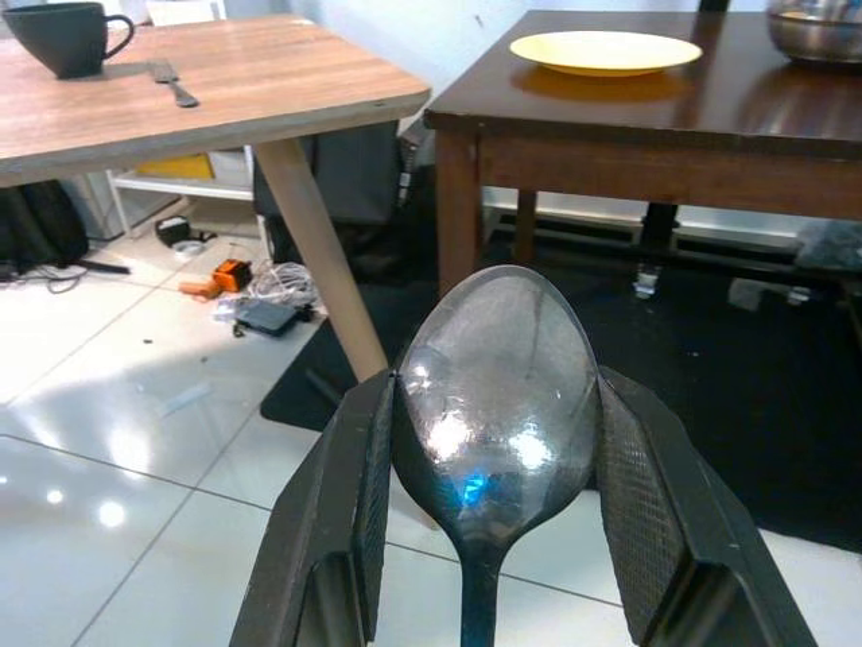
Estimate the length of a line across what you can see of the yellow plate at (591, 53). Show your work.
Actual span: about 19.7 cm
Edges: (516, 53), (701, 53)
Apparent span = 701 - 516 = 185 px
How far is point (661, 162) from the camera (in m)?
0.46
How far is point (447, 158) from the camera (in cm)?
51.9
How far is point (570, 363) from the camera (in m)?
0.10
